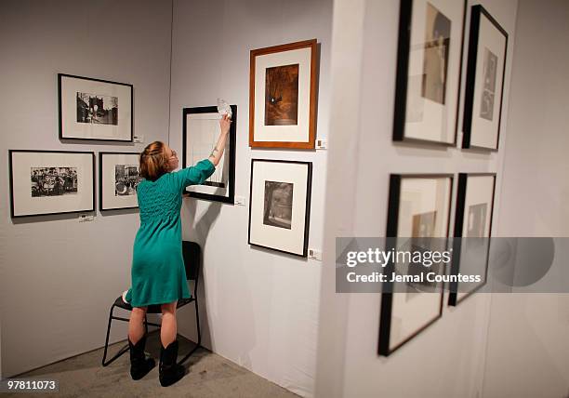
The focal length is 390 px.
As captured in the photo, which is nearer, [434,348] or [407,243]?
[407,243]

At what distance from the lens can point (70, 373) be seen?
2799 mm

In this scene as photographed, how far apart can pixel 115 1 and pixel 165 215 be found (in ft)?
5.69

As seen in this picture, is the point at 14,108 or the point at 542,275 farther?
the point at 14,108

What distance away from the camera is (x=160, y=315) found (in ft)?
11.8

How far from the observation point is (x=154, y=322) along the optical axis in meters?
3.58

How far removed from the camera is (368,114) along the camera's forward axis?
1021 mm

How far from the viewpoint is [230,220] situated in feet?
9.83

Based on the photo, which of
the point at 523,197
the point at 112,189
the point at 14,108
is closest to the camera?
the point at 523,197

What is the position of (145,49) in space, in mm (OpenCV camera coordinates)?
(-1153, -1238, 3234)

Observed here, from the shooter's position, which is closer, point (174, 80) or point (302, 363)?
point (302, 363)

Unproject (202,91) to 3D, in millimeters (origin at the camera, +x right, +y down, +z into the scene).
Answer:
(-663, -865, 3139)

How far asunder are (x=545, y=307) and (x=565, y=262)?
0.26m

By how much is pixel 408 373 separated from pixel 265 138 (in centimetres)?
176

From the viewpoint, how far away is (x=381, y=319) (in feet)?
3.80

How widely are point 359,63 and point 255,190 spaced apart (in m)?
1.86

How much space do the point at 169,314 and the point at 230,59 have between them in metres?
1.92

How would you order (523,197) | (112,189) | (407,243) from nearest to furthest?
(407,243) → (523,197) → (112,189)

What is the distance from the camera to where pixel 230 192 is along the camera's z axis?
2949mm

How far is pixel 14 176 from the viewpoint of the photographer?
2.61 meters

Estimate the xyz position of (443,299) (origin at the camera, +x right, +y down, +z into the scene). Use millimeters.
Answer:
(621, 395, 1527)

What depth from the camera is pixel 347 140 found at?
1011mm

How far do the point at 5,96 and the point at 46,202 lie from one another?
0.74m
